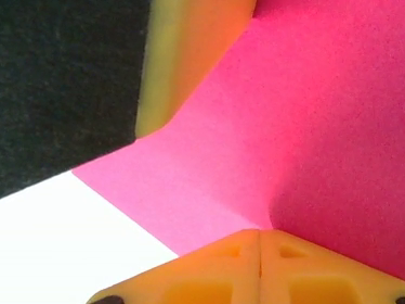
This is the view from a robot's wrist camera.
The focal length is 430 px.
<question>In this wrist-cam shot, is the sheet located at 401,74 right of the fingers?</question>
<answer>Yes</answer>
